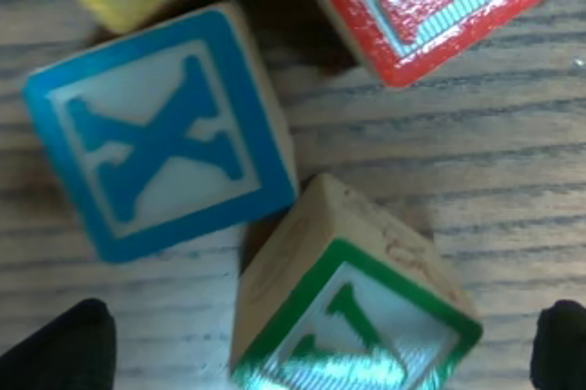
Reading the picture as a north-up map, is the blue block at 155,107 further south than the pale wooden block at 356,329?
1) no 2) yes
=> 1) no
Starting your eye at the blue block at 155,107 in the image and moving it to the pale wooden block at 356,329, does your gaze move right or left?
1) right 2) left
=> 1) right
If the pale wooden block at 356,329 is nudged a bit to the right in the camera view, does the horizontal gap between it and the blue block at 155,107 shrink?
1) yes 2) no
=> 2) no
